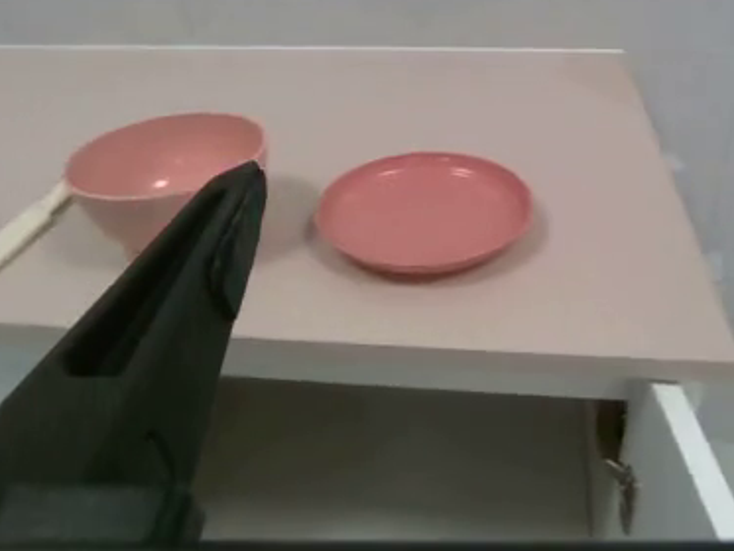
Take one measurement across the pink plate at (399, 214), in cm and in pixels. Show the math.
Real span ≈ 16.4 cm
Opposite edges: (317, 214), (530, 214)
Apparent span = 530 - 317 = 213 px
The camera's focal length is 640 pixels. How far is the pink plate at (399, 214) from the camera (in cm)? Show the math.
Distance = focal length · real span / apparent span = 640 · 16.4 / 213 = 49.3 cm
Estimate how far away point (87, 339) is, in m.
0.08
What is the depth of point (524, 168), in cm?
57.9
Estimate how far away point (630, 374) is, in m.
0.38
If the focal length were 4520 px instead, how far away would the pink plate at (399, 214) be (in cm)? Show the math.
Distance = focal length · real span / apparent span = 4520 · 16.4 / 213 = 348.0 cm
